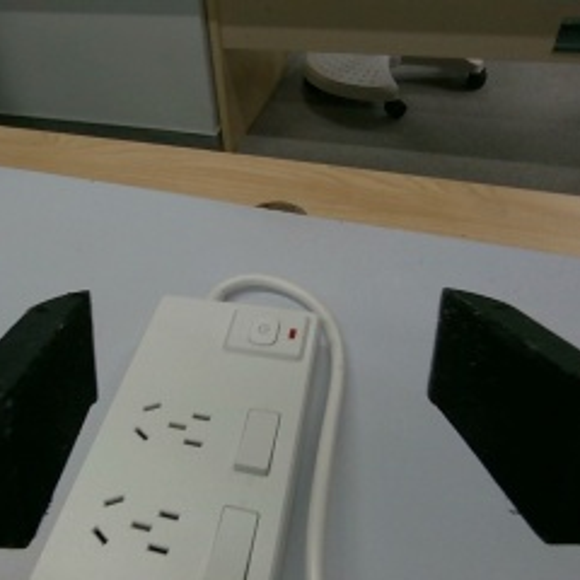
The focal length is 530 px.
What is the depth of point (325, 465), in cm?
22.3
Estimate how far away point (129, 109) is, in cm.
161.6
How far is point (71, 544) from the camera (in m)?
0.195
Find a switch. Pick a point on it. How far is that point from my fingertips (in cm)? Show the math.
Where the fingertips would meet: at (260, 320), depth ≈ 11.2 cm
Switch: at (252, 457), depth ≈ 21.2 cm
Forward = object depth − fingertip depth = 21.2 − 11.2 = 10.0 cm
Right of the fingertips ≈ 0.5 cm
Down from the fingertips ≈ 6.1 cm
Total distance = √(forward² + right² + down²) = √(10.0² + 0.5² + 6.1²) = 11.7 cm
